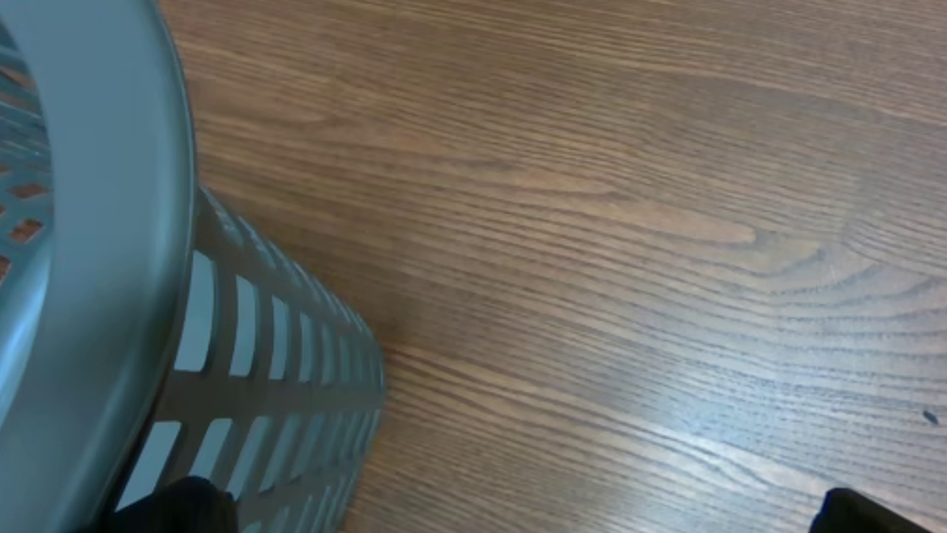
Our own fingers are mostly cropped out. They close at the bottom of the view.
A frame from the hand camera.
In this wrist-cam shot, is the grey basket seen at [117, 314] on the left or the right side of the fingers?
For the grey basket seen at [117, 314], it's left.
